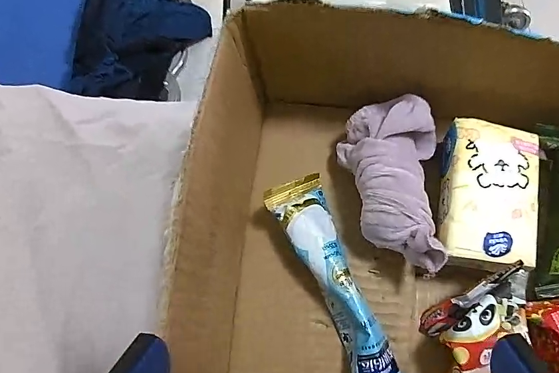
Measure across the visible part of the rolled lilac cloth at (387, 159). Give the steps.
Real span ≈ 9.7 cm
Endpoints: (382, 102), (396, 253)
Apparent span = √((396 − 382)² + (253 − 102)²) = 152 px
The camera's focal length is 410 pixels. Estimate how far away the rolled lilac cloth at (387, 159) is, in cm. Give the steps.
Depth = focal length × real span / apparent span = 410 × 9.7 / 152 = 26.2 cm
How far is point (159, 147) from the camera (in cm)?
28.8
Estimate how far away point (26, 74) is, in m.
0.499
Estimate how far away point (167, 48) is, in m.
0.639
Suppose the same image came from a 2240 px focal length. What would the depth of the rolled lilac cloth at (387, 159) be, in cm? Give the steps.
Depth = focal length × real span / apparent span = 2240 × 9.7 / 152 = 142.9 cm
